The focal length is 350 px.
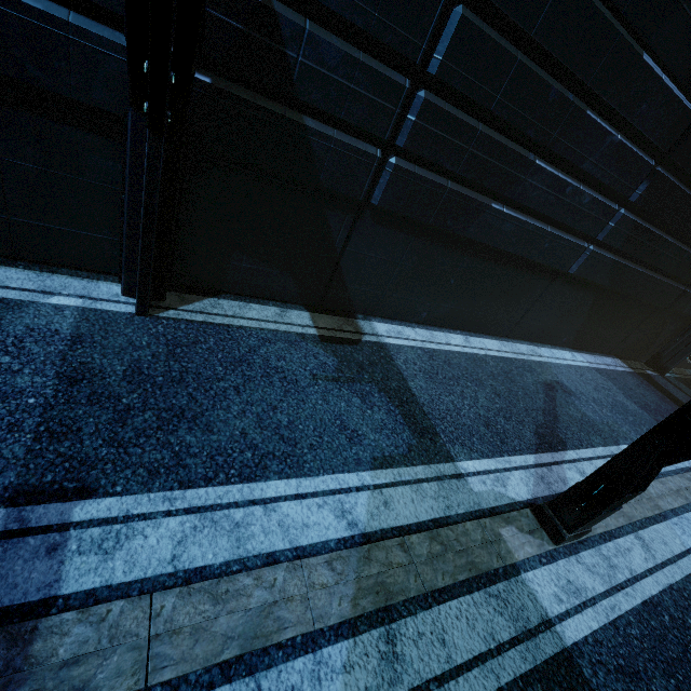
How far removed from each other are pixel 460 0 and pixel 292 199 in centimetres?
336

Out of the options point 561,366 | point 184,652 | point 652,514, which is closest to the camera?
point 184,652

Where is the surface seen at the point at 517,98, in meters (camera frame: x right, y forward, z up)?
(2.69, 5.40, 3.85)

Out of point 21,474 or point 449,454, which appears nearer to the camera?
point 21,474

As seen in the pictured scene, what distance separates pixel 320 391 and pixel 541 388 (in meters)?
6.10

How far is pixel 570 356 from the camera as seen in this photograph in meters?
11.1

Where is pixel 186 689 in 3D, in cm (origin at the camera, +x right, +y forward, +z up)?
(-112, 242, -241)

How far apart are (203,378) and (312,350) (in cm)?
196

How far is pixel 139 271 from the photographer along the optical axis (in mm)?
4586

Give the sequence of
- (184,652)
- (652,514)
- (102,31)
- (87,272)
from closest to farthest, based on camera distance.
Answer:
(184,652)
(102,31)
(87,272)
(652,514)

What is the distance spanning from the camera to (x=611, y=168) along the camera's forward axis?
692cm

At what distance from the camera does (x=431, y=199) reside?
19.9ft

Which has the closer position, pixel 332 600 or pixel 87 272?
pixel 332 600

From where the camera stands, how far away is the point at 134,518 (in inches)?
120

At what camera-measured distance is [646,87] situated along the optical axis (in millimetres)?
5980

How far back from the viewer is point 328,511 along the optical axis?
3.83m

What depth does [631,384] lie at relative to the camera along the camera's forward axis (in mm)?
11352

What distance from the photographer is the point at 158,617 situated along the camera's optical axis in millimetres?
2615

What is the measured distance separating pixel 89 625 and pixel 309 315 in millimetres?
5200

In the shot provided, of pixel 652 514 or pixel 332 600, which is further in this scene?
pixel 652 514

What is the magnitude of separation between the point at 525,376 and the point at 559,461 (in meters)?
2.72

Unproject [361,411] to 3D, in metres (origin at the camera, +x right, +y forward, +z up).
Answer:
(0.24, 5.27, -1.01)

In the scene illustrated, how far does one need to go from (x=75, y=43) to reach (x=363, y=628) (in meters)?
6.42
